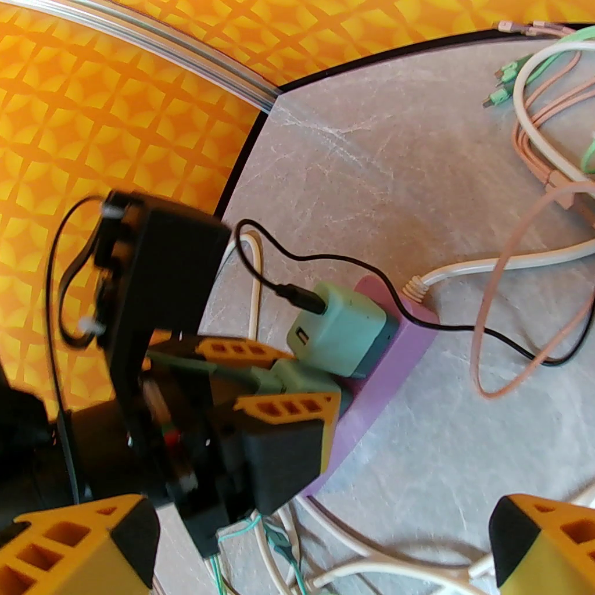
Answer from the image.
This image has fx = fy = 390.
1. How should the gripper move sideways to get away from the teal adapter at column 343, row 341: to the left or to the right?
left
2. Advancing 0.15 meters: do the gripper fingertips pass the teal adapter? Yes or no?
yes
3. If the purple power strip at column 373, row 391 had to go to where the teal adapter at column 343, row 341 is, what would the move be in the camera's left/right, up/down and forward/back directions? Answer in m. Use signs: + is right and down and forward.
[-0.020, -0.030, -0.026]
